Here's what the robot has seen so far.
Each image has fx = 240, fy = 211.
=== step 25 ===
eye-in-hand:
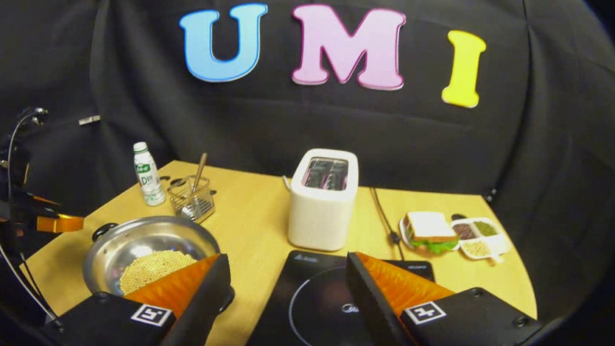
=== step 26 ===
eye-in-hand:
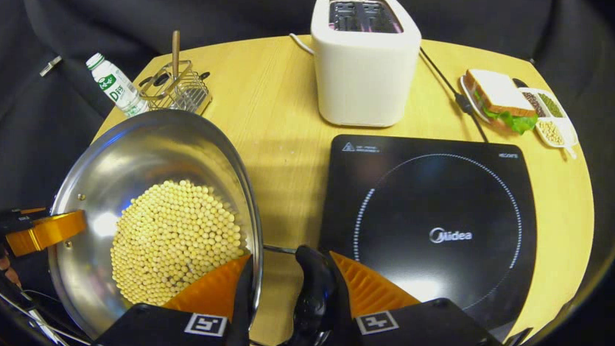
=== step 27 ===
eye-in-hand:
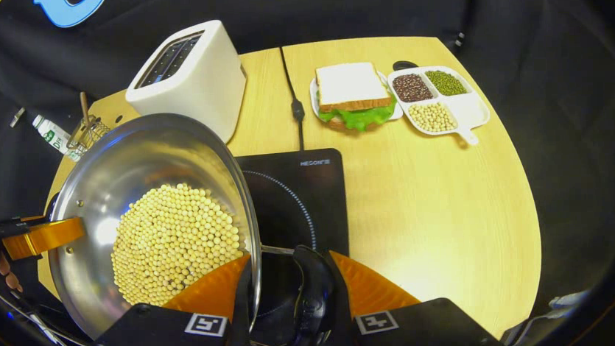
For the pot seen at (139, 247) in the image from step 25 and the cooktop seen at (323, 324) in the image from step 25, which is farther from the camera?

pot

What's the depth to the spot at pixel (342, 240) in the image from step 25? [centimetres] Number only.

47.8

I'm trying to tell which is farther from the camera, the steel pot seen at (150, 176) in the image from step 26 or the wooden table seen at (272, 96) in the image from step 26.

wooden table

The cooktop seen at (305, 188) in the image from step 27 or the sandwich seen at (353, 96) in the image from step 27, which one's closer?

cooktop

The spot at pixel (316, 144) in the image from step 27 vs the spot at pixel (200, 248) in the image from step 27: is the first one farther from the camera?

Yes

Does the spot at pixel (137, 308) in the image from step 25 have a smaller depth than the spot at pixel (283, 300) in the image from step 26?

Yes

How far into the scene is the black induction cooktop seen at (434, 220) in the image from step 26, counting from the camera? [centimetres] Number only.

21.7

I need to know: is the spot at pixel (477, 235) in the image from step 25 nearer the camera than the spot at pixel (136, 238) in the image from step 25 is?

No

